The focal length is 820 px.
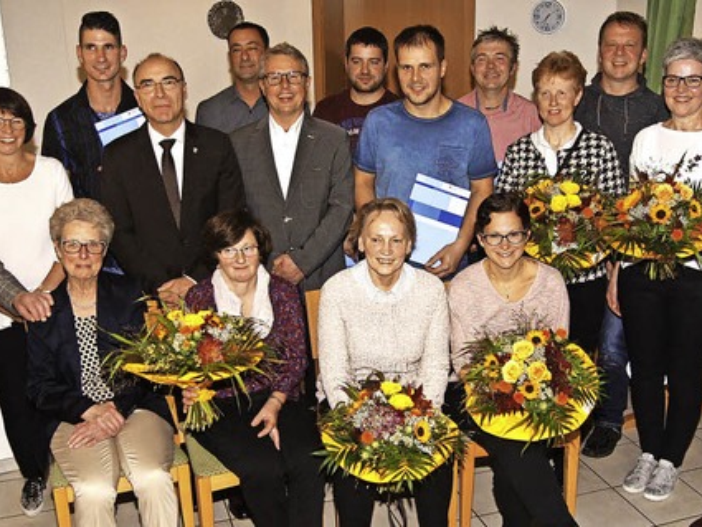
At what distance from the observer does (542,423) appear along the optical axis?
2946 mm

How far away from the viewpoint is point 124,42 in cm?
649

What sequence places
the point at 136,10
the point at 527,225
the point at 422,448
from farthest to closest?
the point at 136,10 → the point at 527,225 → the point at 422,448

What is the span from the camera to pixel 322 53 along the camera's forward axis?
6.95 m

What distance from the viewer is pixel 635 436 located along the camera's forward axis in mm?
4524

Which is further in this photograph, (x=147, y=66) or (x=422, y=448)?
(x=147, y=66)

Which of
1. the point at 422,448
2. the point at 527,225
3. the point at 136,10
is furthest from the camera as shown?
the point at 136,10

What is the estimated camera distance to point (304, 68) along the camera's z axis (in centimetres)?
382

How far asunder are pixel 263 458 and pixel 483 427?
0.86m

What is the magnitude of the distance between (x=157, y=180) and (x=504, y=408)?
6.11 ft

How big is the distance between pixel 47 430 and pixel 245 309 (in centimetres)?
93

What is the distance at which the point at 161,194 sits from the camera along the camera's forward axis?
3.72 metres

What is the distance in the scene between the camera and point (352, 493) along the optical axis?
3.18 meters

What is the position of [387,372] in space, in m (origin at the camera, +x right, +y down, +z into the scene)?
(0.15, 0.45, 3.34)

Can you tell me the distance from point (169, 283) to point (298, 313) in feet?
2.25

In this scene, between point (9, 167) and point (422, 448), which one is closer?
point (422, 448)

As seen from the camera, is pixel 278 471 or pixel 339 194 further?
pixel 339 194

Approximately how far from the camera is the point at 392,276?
3302 millimetres

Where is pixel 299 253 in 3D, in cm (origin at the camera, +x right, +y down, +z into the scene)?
(-24, -5, 387)

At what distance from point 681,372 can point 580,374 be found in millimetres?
977

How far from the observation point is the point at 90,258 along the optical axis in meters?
3.23

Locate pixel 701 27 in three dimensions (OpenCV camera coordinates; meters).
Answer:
(2.72, -1.83, 6.38)

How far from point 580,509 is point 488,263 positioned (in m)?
1.31
